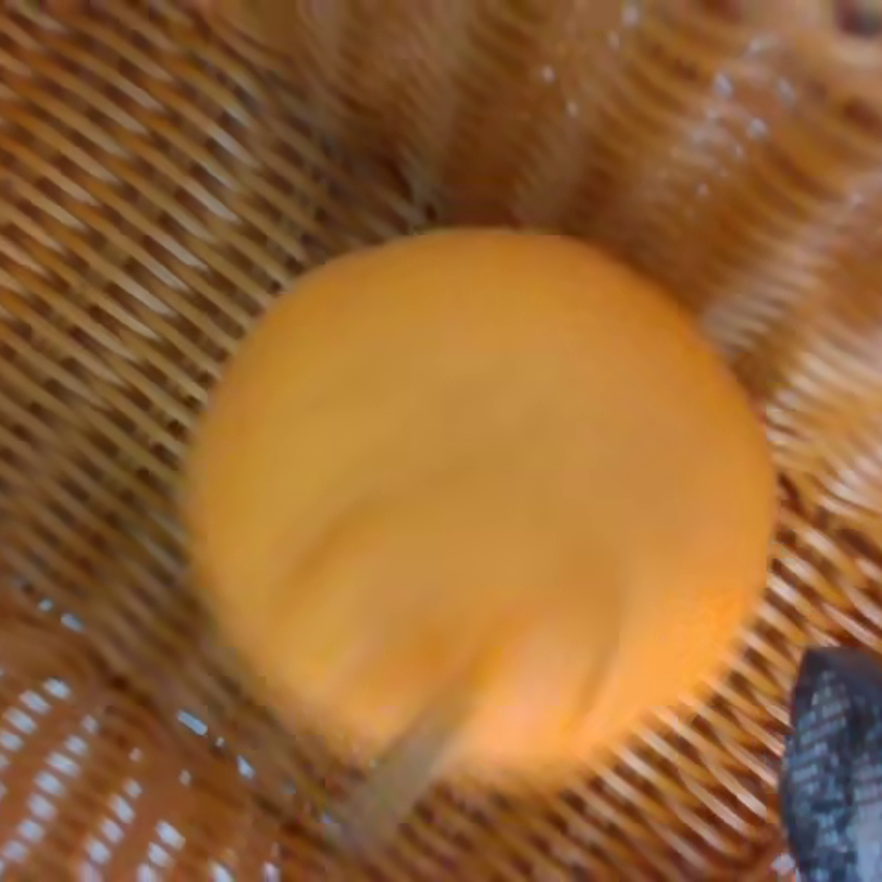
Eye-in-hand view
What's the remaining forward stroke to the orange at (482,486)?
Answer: 4.1 cm
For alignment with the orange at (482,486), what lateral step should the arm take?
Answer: Right 2.0 cm
